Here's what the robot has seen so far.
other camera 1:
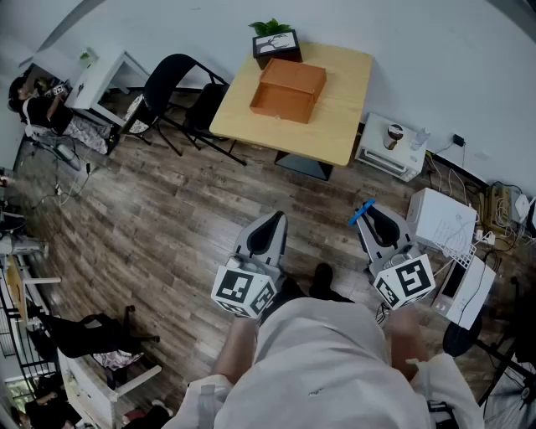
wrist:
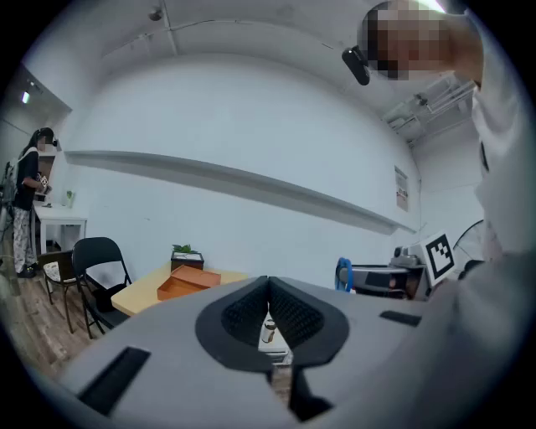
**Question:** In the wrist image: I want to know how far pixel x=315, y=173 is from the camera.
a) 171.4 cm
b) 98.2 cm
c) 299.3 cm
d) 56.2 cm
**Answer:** b

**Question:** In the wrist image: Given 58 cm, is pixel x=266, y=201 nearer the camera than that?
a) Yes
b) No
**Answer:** b

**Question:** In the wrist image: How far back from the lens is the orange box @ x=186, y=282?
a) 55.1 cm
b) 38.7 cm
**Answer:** a

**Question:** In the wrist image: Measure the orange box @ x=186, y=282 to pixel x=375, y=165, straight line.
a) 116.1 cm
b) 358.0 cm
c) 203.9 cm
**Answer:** c

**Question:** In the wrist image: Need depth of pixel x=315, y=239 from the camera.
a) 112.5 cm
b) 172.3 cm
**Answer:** a

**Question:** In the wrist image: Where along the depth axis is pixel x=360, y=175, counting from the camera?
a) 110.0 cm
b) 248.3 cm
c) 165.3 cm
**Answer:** a

